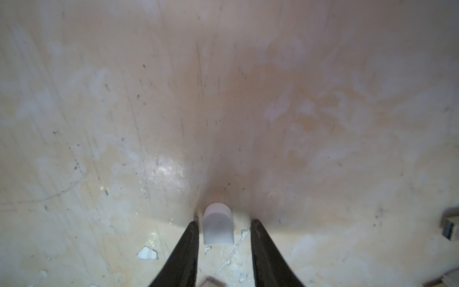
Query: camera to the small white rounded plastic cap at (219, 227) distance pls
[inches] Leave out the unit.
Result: 3.4
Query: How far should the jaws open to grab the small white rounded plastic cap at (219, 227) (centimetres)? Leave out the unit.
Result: 1.7
